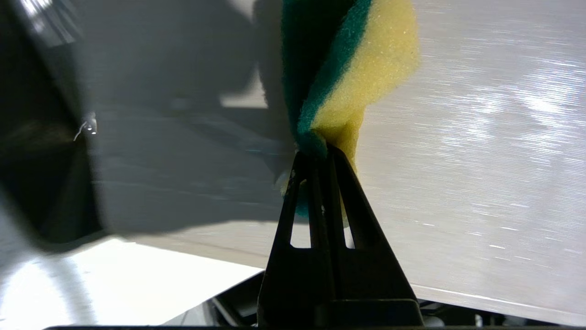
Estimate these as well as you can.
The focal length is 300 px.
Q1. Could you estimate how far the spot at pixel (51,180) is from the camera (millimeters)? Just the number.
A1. 200

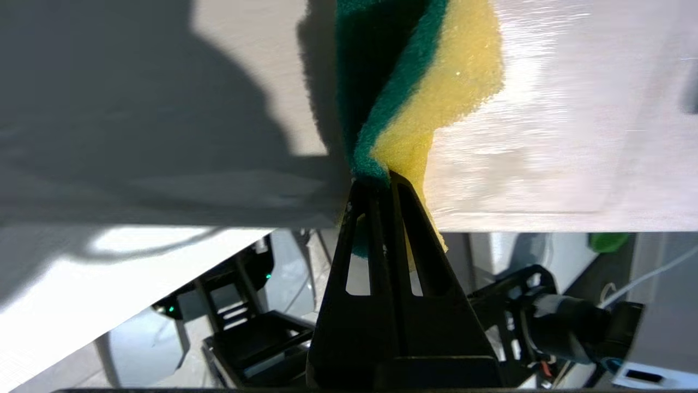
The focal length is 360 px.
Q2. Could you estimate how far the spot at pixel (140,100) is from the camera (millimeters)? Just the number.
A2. 234

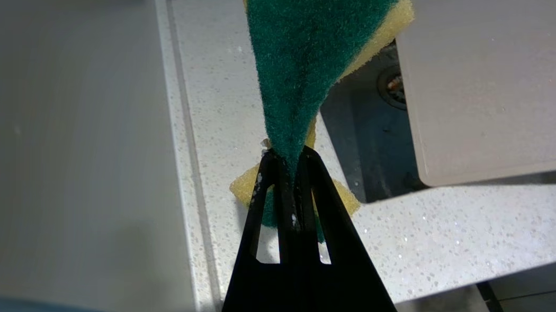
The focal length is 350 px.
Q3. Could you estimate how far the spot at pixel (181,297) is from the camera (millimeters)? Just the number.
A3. 278

